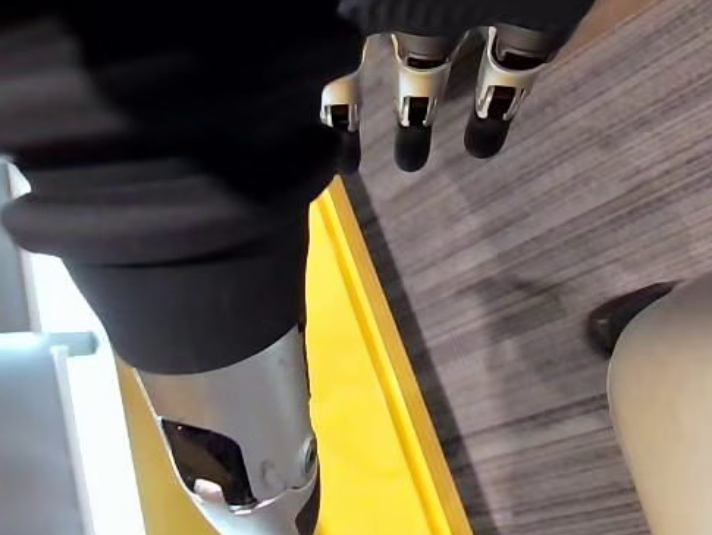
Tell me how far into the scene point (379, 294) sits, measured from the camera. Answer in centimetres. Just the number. 55
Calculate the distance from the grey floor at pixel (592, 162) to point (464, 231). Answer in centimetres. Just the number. 18
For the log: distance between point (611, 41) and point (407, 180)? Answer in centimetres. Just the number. 32
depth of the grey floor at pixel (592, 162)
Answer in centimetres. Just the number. 58
